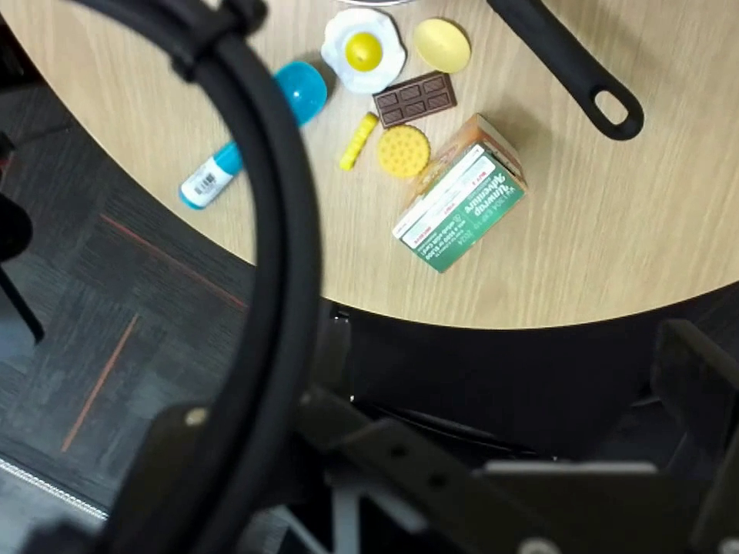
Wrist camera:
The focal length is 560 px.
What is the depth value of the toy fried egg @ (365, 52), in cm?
46.7 cm
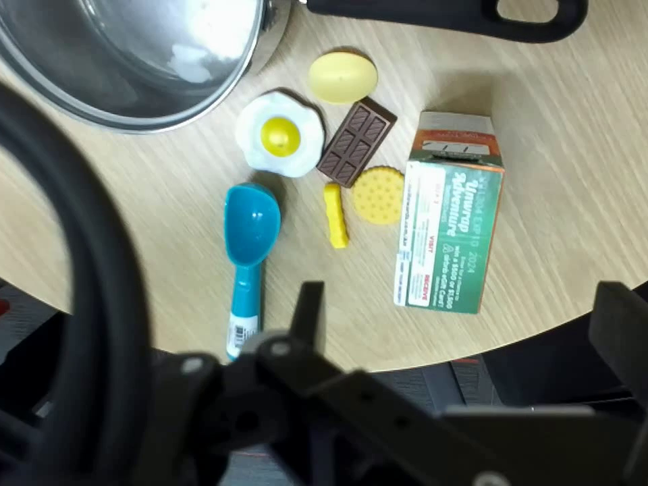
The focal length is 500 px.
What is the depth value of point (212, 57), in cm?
36.4 cm
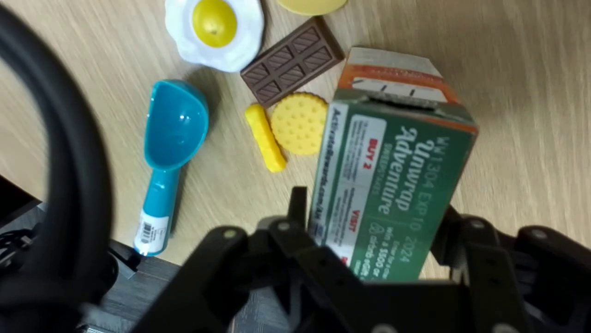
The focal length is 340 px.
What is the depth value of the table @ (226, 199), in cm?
29.8 cm
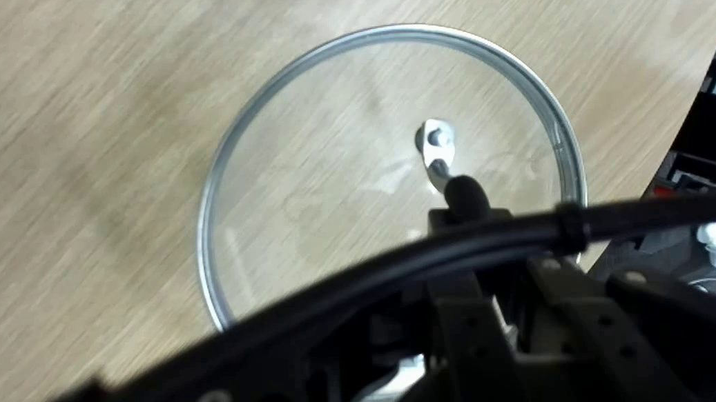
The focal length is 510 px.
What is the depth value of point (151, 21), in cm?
25.2 cm
